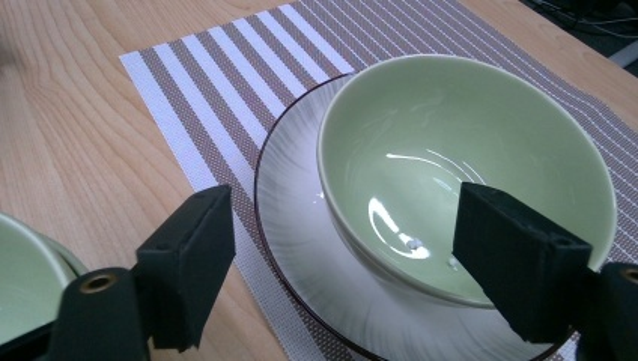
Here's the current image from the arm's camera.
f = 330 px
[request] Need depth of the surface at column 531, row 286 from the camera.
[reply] 7.0 centimetres
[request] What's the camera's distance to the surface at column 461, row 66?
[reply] 17.0 centimetres
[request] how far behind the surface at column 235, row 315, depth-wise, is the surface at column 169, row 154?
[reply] 4.4 centimetres
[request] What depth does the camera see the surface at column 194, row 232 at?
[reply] 7.2 centimetres
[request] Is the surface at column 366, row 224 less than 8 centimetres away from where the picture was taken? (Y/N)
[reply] N
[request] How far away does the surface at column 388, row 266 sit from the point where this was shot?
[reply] 11.3 centimetres
